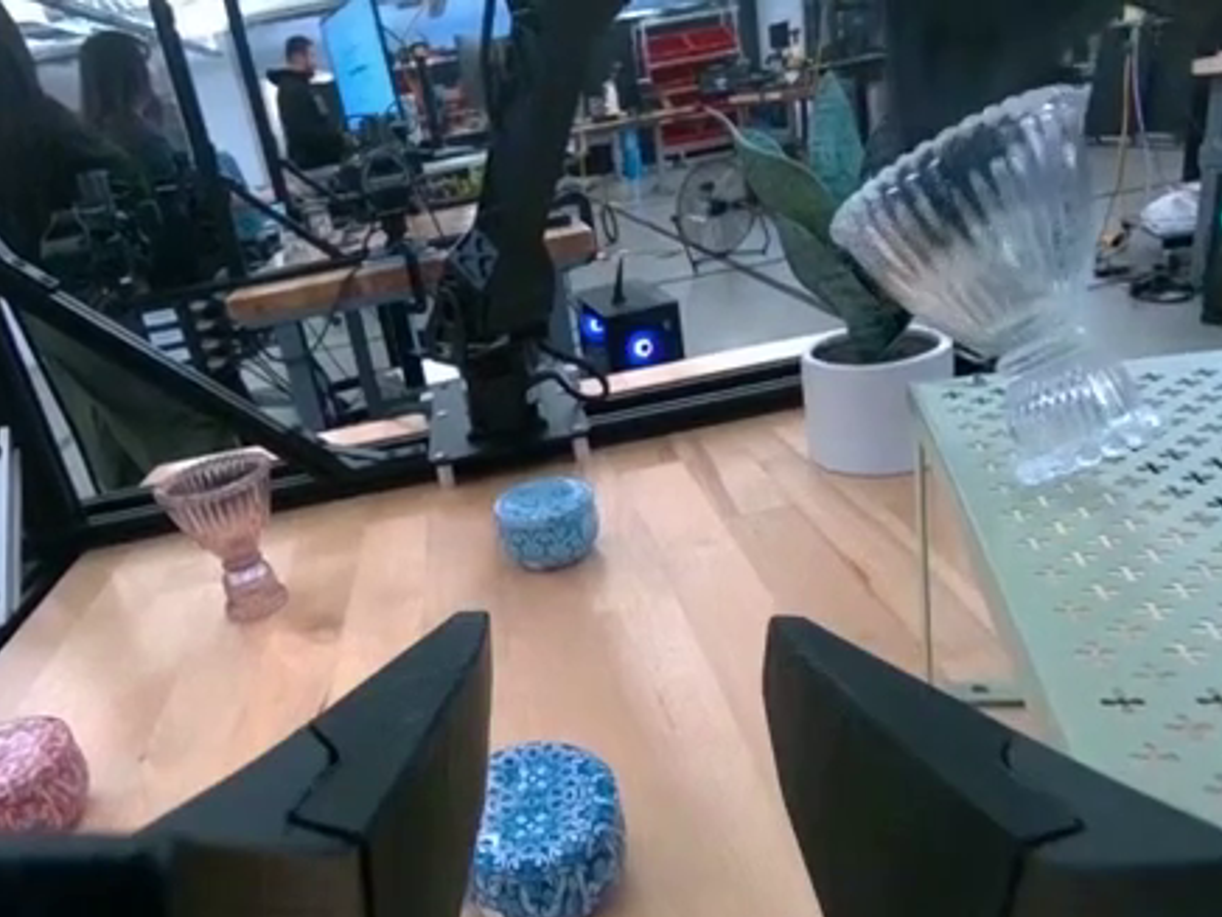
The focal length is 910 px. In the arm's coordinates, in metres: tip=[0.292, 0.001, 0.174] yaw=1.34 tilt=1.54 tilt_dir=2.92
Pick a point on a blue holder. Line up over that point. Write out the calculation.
Blue holder: pixel (547, 859)
Spot straight below the gripper: below the picture
Offset right in the picture ≈ -0.043 m
Offset up in the picture ≈ 0.131 m
Picture right, in the arm's axes = (cos(yaw), sin(yaw)) = (cos(1.34), sin(1.34)) = (0.229, 0.973)
Picture up, in the arm's axes = (-sin(yaw), cos(yaw)) = (-0.973, 0.229)
Move = offset right · picture right + offset up · picture up = -0.043 · (0.229, 0.973) + 0.131 · (-0.973, 0.229) = (-0.137, -0.012) m
New position = tip + move = (0.292, 0.001) + (-0.137, -0.012) = (0.155, -0.011) m
Length of the move = √((-0.137)² + (-0.012)²) = 0.138 m
Lined up to begin with (within 0.02 m)? 0.138 ≥ 0.02, so no
